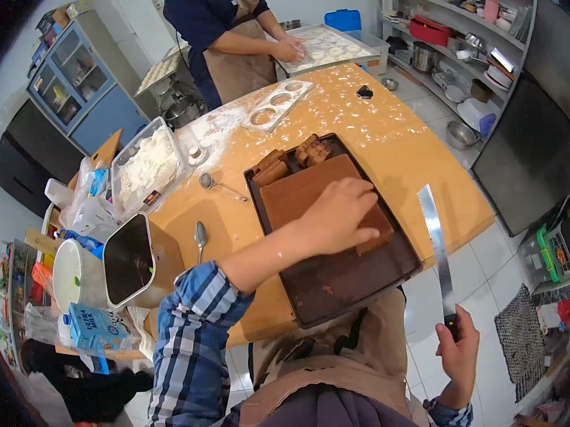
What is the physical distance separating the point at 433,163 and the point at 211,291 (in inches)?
20.45

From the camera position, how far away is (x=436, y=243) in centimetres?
24.1

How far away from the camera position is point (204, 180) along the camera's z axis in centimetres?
53.9

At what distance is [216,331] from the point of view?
10.07 inches

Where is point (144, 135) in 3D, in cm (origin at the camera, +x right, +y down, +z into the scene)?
(-55.6, -30.3, 68.6)

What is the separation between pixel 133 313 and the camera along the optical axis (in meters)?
0.419

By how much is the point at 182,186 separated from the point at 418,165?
0.615m

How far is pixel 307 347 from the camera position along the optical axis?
0.439 m

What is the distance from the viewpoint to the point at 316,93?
2.011 ft

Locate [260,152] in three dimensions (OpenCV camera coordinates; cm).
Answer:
(-6.5, -16.0, 55.4)

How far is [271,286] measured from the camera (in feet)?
1.262

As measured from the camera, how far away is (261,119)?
0.617 m

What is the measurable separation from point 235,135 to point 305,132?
211 millimetres

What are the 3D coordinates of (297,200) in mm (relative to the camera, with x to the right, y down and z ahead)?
(23, -25, 402)

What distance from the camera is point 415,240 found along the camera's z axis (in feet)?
1.207

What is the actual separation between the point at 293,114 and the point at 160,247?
0.491 metres
